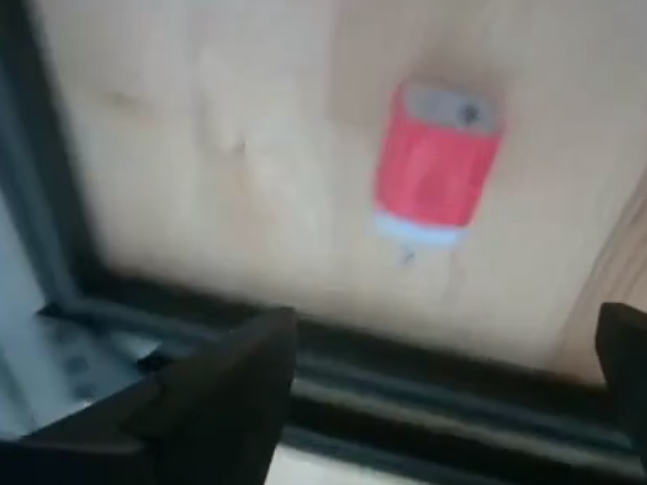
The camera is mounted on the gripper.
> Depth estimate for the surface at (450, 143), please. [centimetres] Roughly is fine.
13
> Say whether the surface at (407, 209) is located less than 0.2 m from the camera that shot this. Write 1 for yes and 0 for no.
1
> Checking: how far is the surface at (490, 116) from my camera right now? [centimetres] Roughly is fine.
15
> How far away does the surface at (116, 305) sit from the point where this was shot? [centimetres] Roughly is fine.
24
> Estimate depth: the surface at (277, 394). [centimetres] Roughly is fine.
10
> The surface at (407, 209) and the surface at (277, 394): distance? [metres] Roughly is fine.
0.07
